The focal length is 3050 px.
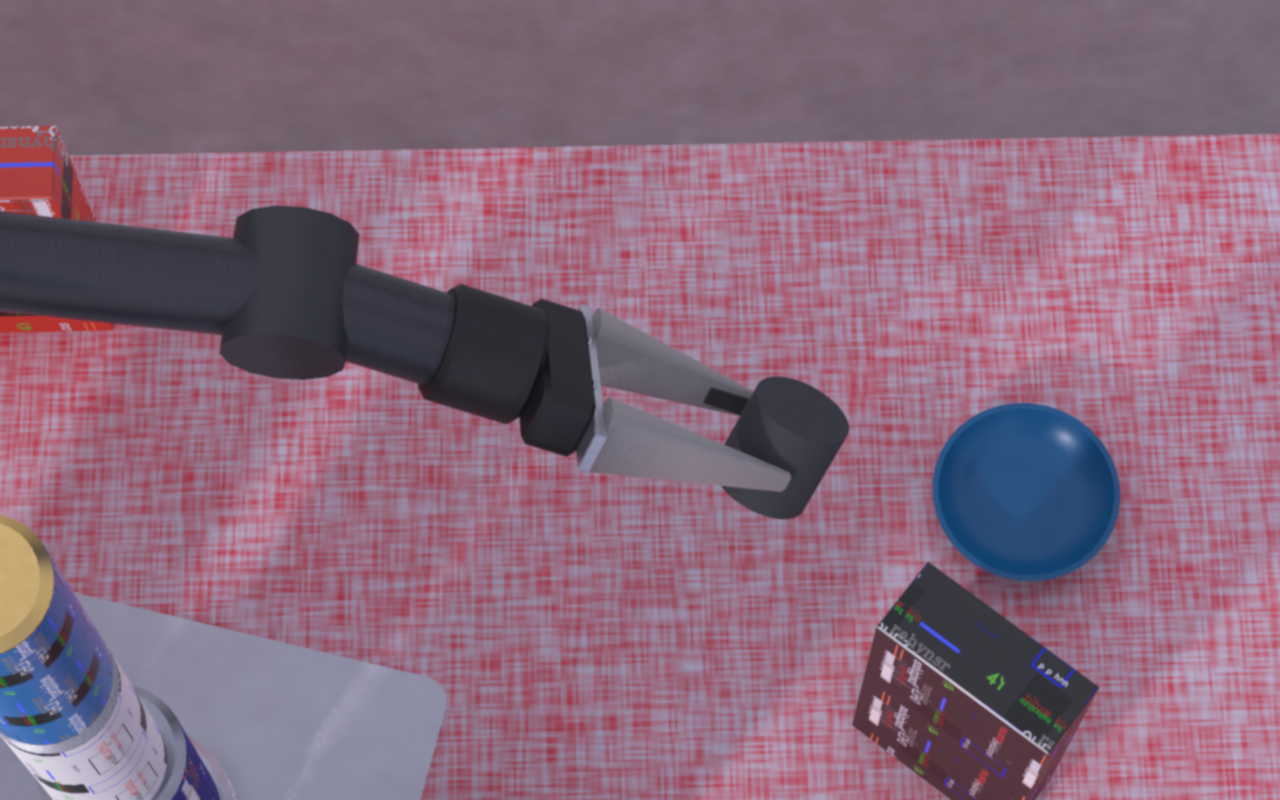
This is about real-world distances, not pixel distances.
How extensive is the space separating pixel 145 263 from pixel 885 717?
404 mm

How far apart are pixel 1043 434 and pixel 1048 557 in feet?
0.209

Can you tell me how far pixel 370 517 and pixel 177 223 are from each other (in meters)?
0.190

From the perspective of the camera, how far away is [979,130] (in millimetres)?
1987

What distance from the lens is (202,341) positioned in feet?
5.086

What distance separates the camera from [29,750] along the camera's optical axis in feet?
3.876

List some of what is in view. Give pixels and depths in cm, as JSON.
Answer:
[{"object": "bowl", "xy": [1026, 492], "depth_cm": 151.6}, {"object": "cylinder", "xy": [787, 442], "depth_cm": 139.3}]

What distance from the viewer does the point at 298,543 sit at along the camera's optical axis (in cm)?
151.3

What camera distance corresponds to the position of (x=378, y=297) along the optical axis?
1.344 meters

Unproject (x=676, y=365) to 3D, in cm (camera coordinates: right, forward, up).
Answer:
(1.7, 142.2, 1.6)

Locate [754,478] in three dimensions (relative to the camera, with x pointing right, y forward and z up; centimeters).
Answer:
(5.2, 139.2, -3.6)

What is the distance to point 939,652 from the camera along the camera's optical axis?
51.67 inches

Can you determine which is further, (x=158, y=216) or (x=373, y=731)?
(x=158, y=216)

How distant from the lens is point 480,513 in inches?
59.76

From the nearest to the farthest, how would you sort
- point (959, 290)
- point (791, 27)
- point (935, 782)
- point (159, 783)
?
point (159, 783)
point (935, 782)
point (959, 290)
point (791, 27)

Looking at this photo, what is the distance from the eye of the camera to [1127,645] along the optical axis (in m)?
1.493

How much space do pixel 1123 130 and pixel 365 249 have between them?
2.068ft

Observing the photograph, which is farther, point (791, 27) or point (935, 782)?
point (791, 27)
